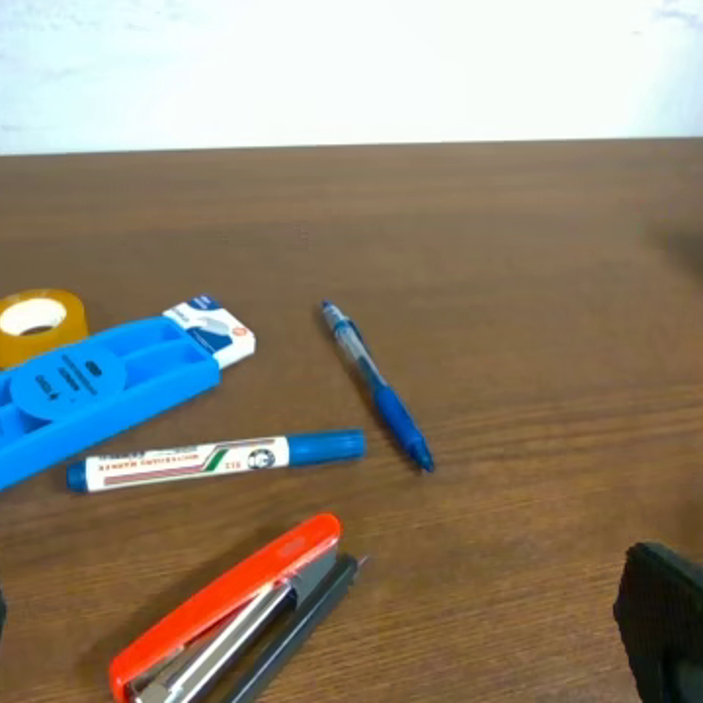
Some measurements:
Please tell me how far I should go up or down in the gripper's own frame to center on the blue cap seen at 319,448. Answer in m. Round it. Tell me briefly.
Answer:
The gripper should go 0.11 m down.
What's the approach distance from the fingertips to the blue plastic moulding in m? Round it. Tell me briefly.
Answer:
About 0.18 m.
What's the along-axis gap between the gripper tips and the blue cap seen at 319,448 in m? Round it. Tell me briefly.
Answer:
0.19 m more.
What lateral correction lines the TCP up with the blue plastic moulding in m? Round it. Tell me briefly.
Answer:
Should be 0.12 m to the left.
